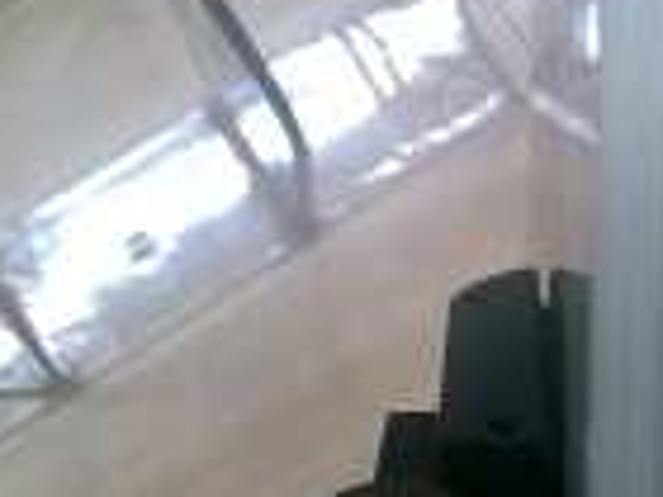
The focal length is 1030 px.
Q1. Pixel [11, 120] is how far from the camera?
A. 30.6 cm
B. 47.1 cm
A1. A

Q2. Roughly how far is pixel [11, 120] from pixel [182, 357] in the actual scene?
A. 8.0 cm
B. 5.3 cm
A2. A

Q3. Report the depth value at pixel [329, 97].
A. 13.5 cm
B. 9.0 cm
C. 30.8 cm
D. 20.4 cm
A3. C

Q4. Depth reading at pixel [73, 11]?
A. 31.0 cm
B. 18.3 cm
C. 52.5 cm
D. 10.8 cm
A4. A

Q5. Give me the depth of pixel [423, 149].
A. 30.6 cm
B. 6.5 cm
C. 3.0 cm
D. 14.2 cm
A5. A

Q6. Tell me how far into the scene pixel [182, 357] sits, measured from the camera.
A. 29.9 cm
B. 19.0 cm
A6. A

